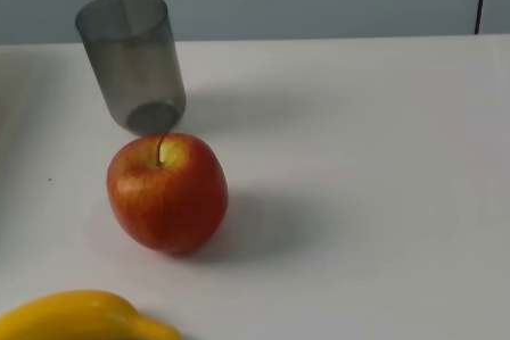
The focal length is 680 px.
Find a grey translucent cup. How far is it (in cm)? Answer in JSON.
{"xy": [131, 59], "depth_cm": 52.7}
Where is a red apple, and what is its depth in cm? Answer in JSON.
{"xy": [167, 193], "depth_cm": 43.7}
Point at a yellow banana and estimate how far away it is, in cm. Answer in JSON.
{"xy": [40, 339], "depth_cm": 41.3}
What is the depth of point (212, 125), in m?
0.577
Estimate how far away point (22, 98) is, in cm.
61.8
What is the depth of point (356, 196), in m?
0.511
